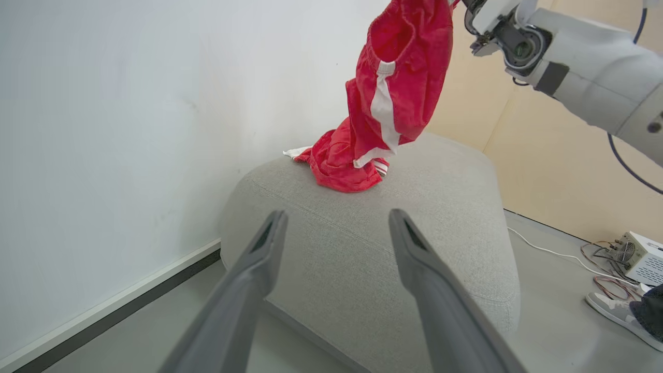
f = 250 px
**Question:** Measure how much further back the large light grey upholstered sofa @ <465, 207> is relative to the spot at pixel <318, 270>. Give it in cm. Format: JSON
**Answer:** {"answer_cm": 7.3}

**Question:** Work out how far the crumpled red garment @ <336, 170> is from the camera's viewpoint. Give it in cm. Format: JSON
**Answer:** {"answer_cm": 45.9}

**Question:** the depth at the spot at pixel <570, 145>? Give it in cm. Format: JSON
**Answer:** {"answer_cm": 116.3}

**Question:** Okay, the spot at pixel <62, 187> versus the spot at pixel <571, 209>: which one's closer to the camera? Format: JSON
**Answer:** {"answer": "spot at pixel <62, 187>"}

